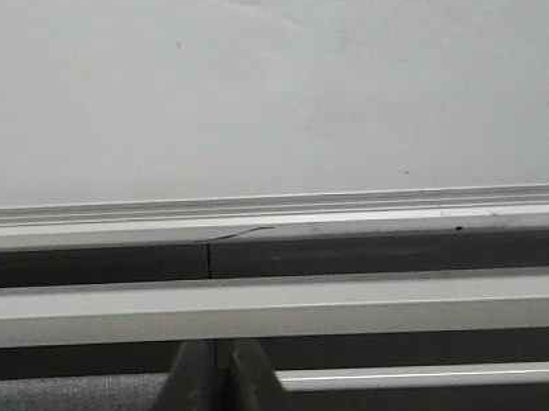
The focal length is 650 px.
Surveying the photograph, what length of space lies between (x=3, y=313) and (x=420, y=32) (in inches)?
7.69

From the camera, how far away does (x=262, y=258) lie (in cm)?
25.7

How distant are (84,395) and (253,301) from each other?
93 mm

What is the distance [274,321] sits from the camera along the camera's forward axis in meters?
0.280

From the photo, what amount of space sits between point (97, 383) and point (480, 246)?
0.175m

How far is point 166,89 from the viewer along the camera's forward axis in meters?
0.216

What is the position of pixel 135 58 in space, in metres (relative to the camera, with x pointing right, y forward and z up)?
(-0.045, 0.209, 0.048)

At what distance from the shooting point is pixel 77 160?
0.229m

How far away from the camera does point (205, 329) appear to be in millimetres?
277

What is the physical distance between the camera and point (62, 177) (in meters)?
0.232

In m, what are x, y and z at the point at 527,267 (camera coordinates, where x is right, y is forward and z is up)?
(0.102, 0.278, -0.025)

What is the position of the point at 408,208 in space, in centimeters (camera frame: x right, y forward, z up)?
(5.0, 25.1, -0.1)

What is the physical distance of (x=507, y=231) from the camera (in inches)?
10.15

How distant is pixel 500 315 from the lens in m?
0.283

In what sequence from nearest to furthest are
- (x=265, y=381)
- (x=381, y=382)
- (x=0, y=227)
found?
(x=265, y=381) → (x=0, y=227) → (x=381, y=382)

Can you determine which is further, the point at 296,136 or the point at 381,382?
the point at 381,382

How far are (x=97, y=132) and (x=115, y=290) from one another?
75 millimetres

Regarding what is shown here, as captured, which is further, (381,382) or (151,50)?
(381,382)

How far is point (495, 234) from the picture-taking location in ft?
0.847

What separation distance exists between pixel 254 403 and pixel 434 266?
7.46 inches

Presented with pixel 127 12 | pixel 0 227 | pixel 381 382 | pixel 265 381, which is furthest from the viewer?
pixel 381 382

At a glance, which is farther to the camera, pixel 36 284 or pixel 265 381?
pixel 36 284
